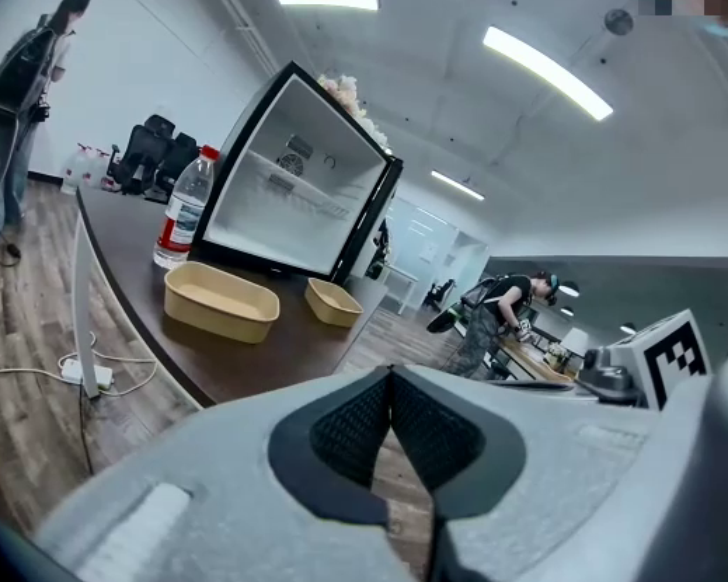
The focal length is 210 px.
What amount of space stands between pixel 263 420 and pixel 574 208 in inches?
171.76

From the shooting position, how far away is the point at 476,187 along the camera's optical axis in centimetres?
394.0

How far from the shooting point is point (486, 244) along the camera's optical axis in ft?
14.16

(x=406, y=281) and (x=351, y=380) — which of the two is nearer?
(x=351, y=380)

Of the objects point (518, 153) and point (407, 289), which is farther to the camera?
point (407, 289)

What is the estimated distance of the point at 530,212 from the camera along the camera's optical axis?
3.48 meters

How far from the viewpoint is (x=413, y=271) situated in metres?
4.78

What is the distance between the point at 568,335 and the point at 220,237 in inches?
83.80

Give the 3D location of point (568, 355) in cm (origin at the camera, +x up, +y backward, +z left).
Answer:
(-57.7, -121.4, -157.9)

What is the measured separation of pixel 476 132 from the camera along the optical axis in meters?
2.82

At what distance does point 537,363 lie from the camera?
3.972ft

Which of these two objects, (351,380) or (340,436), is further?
(351,380)

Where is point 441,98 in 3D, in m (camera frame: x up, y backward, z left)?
(3.237, -2.545, -1.227)

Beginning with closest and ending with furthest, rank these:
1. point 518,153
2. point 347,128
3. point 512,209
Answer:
point 347,128 < point 518,153 < point 512,209

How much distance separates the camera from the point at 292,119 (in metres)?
0.51

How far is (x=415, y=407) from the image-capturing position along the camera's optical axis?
0.09 metres

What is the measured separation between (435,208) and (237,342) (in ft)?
16.88

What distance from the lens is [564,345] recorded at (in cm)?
122.0

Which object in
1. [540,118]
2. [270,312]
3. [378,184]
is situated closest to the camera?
[270,312]

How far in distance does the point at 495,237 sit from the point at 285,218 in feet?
16.21

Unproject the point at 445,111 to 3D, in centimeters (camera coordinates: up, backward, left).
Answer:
(316.5, -275.5, -137.0)

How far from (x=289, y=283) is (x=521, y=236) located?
189.63 inches

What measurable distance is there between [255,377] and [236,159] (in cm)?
41.8
